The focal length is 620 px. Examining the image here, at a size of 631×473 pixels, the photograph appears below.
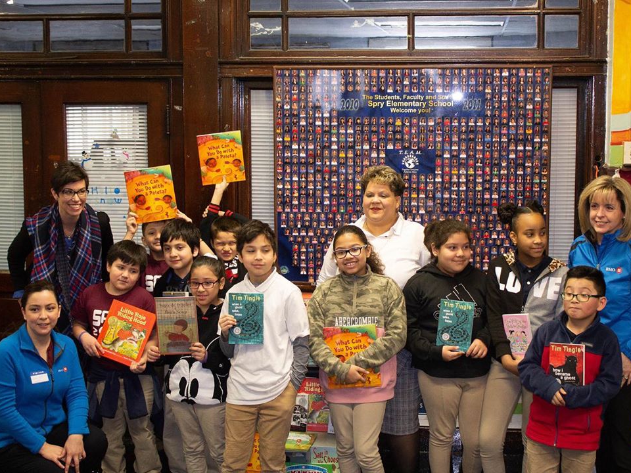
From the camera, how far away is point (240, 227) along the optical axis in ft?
11.9

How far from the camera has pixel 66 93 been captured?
4337 mm

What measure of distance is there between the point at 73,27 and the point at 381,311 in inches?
119

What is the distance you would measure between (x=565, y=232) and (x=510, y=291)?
4.29ft

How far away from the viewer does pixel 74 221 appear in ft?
11.6

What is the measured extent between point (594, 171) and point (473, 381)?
1777 millimetres

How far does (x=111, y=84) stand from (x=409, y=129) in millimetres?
2069

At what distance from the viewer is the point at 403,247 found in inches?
129

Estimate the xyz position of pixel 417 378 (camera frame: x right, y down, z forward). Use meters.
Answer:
(0.54, 0.75, 3.26)

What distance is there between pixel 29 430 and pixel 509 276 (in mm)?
2446

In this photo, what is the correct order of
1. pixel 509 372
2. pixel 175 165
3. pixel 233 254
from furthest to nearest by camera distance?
1. pixel 175 165
2. pixel 233 254
3. pixel 509 372

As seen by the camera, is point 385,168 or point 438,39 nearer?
point 385,168

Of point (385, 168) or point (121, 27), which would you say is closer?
point (385, 168)

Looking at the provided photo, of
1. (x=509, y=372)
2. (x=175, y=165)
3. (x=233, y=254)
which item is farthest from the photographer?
(x=175, y=165)

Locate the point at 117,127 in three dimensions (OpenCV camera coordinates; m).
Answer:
(-1.38, -0.77, 4.36)

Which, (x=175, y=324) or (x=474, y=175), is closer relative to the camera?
(x=175, y=324)

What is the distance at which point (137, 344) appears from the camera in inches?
127

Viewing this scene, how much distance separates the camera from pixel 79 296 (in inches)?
134

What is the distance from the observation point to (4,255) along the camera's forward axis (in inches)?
181

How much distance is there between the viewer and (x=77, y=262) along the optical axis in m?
3.48

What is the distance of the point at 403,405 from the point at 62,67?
3.21 metres

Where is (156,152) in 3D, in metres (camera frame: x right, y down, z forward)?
(-1.10, -0.59, 4.31)

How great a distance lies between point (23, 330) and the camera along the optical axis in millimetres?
3050
